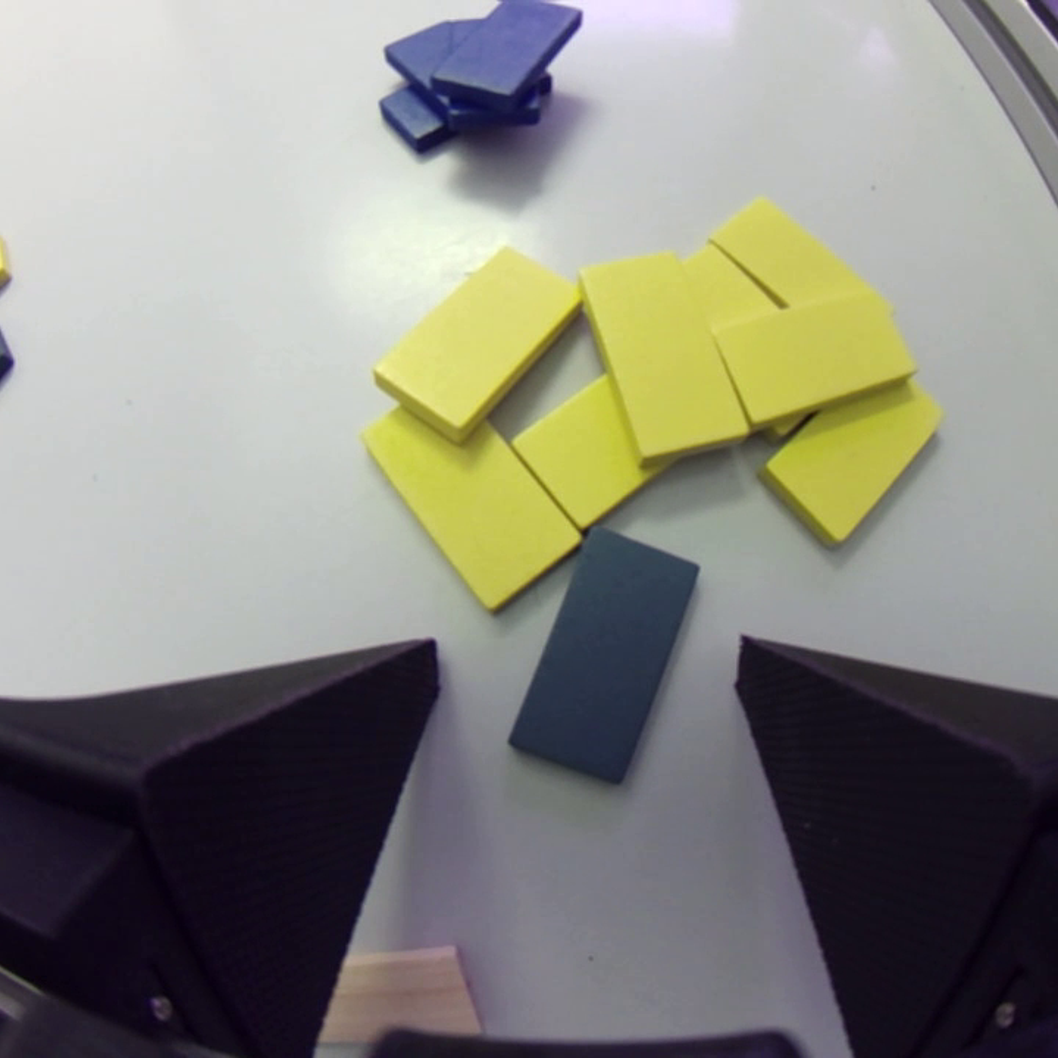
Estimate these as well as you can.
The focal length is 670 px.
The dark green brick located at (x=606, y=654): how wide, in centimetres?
2.1 cm.
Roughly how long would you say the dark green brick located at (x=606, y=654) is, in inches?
1.6 in.
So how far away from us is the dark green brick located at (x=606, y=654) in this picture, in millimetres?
114 mm.
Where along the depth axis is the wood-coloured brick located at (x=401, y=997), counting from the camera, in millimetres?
92 mm.
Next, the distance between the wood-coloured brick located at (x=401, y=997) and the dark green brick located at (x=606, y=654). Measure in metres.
0.077 m.
